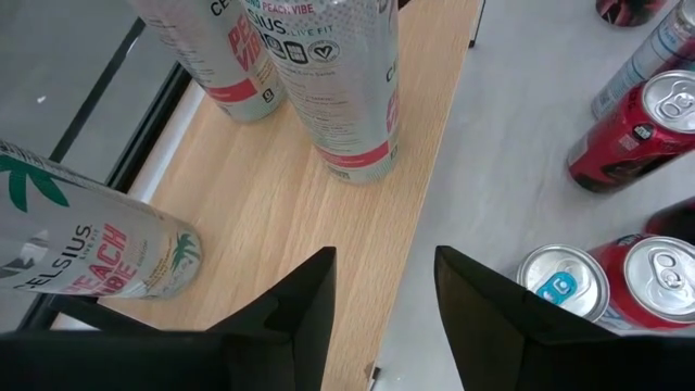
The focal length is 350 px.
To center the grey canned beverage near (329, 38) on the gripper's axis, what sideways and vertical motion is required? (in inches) The alignment correction needed for the grey canned beverage near (329, 38) in gripper coordinates is 0.7 inches left and 2.6 inches up.
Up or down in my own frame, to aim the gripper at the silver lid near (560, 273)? To aim directly at the silver lid near (560, 273), the end effector must shift, in its own frame, down.
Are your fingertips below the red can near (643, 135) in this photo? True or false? True.
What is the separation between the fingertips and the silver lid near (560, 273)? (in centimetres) The fingertips are 16.8 centimetres from the silver lid near (560, 273).
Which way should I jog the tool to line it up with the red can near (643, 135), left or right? Going by the photo, right.
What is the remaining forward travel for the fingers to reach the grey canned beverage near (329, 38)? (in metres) 0.030 metres or so.
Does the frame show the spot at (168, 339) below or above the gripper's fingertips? In the frame, the spot at (168, 339) is below the gripper's fingertips.
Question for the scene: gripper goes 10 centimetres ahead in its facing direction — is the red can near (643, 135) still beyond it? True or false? true
